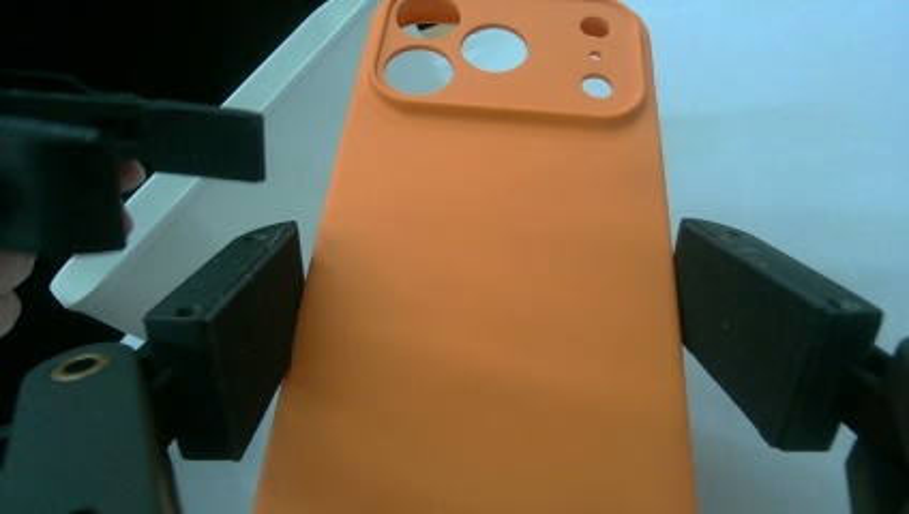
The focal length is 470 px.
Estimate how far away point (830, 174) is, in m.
0.160
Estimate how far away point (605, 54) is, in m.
0.105
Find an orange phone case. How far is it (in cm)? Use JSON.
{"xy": [483, 388], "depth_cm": 8.3}
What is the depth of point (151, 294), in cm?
22.7
